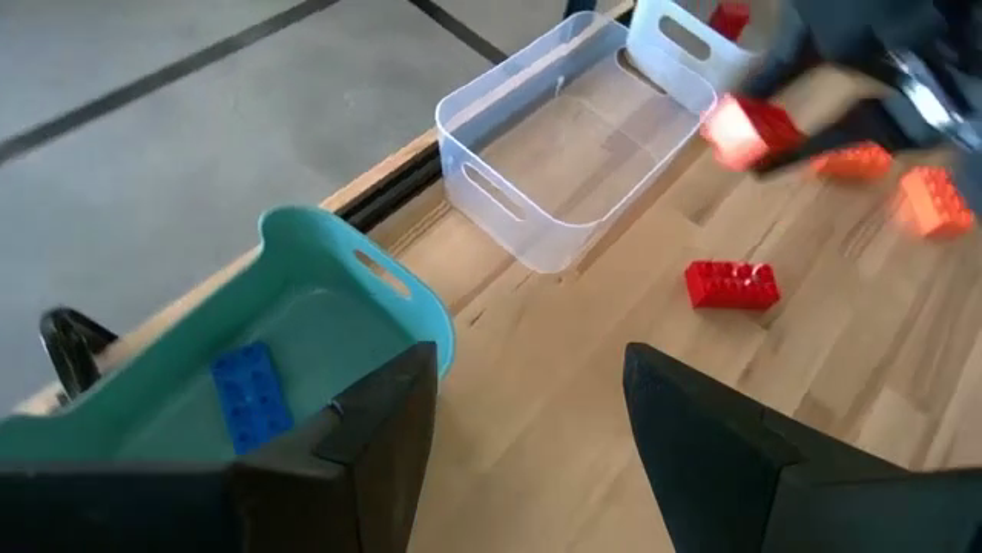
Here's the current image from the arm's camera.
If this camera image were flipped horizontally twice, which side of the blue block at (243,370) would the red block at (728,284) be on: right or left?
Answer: right
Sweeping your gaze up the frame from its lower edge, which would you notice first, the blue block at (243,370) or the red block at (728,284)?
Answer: the blue block
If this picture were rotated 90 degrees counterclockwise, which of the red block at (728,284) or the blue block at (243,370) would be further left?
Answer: the red block
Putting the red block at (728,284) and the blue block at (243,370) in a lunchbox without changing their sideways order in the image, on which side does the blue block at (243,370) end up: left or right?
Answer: left
